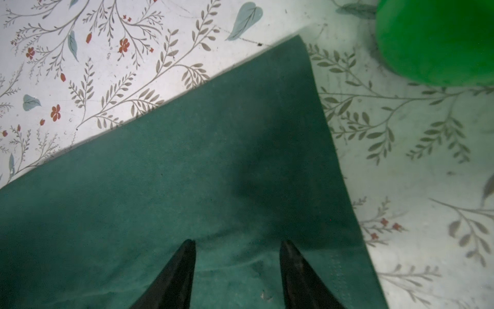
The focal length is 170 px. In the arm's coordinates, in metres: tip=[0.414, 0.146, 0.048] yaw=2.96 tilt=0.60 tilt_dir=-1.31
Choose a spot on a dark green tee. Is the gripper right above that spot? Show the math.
Dark green tee: pixel (220, 171)
Spot straight below the gripper: (249, 228)
Error right in the picture ≈ -0.022 m
Error up in the picture ≈ 0.039 m
Picture right, in the arm's axes = (cos(yaw), sin(yaw)) = (cos(2.96), sin(2.96)) = (-0.984, 0.181)
Picture up, in the arm's axes = (-sin(yaw), cos(yaw)) = (-0.181, -0.984)
Move = error right × picture right + error up × picture up = -0.022 × (-0.984, 0.181) + 0.039 × (-0.181, -0.984) = (0.015, -0.042) m
Target = tip + move = (0.414, 0.146) + (0.015, -0.042) = (0.429, 0.104) m
Length of the move = √(0.015² + (-0.042)²) = 0.045 m
Lined up (within 0.02 m)? 0.045 ≥ 0.02, so no
